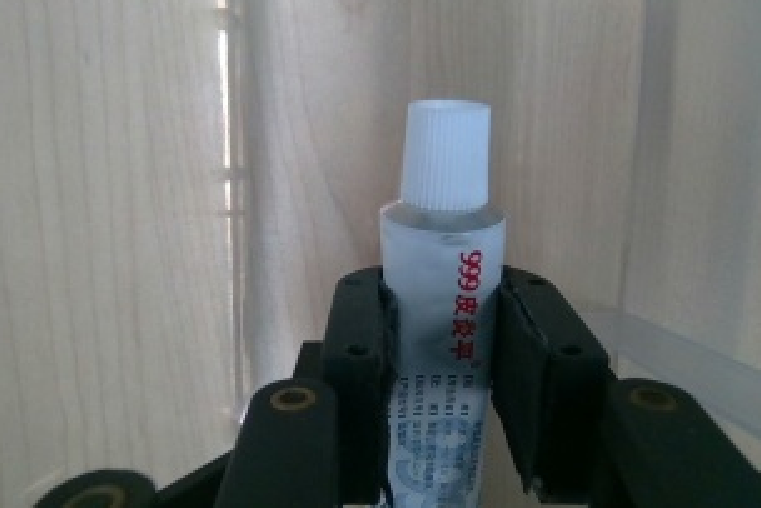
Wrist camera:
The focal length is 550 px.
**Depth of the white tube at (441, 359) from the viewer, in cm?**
9.3 cm

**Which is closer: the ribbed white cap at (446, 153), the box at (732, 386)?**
The ribbed white cap

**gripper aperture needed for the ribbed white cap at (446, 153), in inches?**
0.6 in

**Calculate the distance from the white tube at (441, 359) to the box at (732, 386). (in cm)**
10.0 cm

